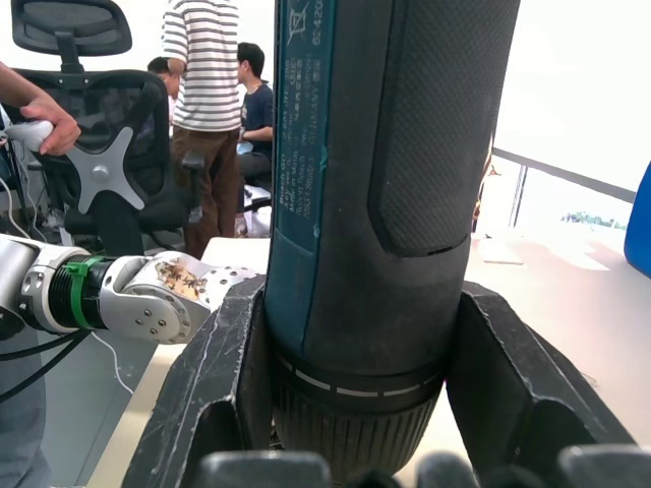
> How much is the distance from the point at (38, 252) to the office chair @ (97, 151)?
roughly 44.0 inches
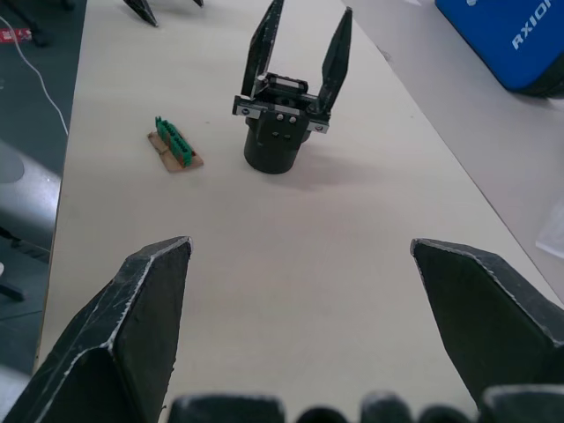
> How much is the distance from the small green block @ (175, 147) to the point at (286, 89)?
roughly 3.9 inches
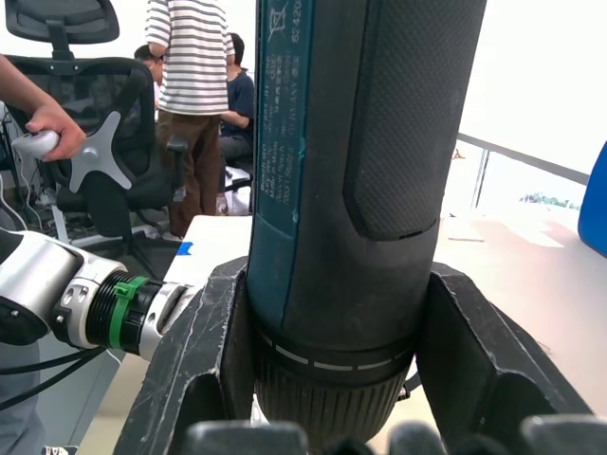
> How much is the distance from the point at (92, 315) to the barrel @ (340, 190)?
roughly 10.7 inches
